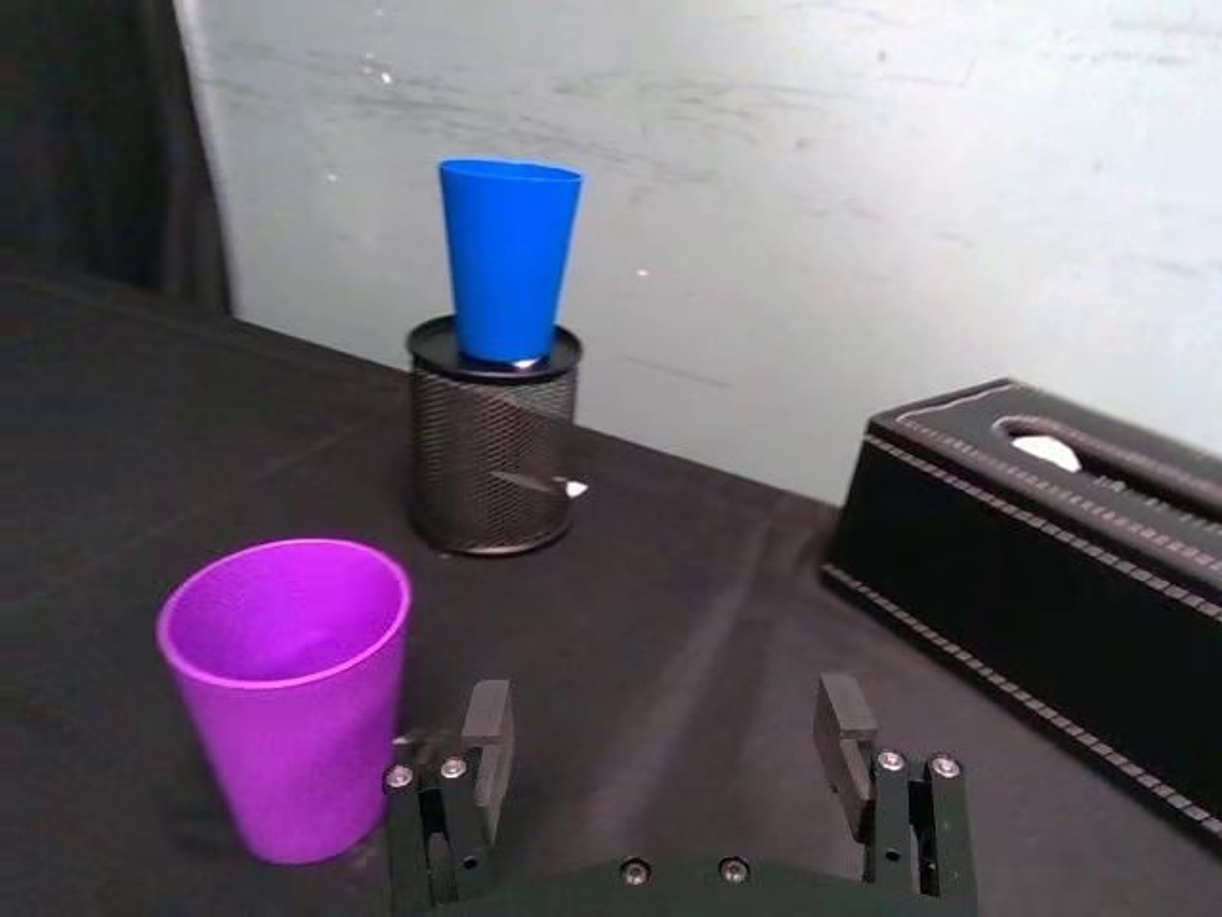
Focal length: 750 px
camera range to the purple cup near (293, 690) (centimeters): 17.5
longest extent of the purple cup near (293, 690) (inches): 3.7
